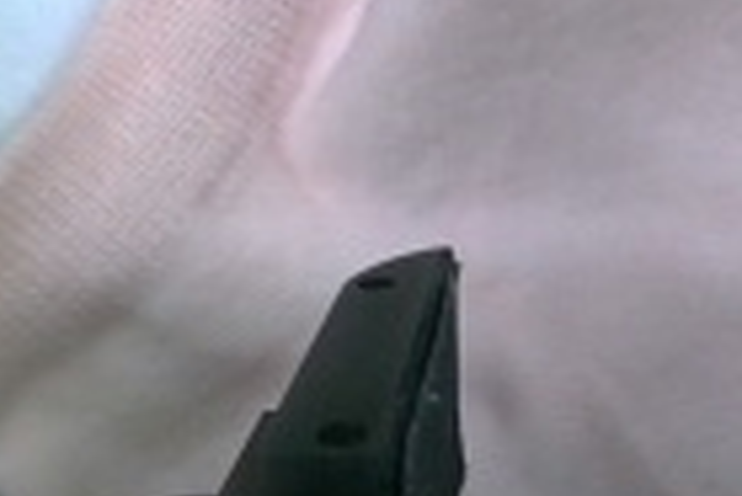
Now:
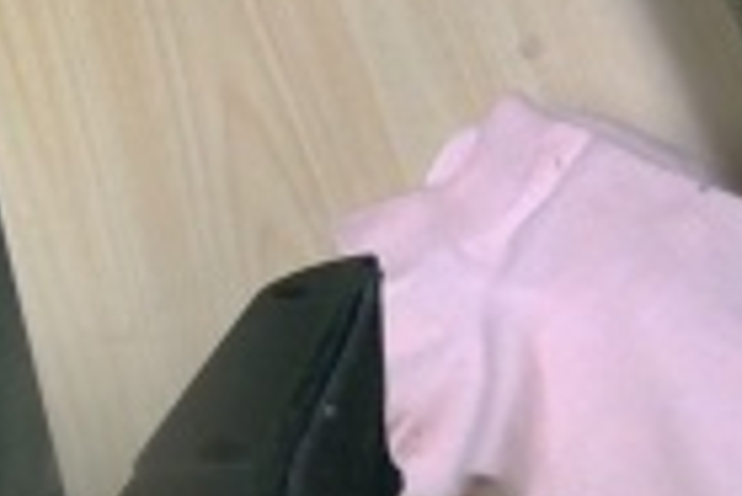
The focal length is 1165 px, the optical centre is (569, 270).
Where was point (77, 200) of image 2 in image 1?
out of view
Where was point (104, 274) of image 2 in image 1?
out of view
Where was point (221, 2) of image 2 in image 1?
out of view
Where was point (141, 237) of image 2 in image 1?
out of view
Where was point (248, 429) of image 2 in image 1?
on the gripper
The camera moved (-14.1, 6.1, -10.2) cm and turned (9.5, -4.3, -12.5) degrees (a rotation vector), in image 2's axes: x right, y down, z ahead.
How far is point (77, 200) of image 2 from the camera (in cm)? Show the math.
Match in image 1: out of view, so can't triangulate
Depth by eye: about 31.0 cm
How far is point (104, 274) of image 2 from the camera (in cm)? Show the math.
Match in image 1: out of view, so can't triangulate
Depth by eye: about 30.2 cm
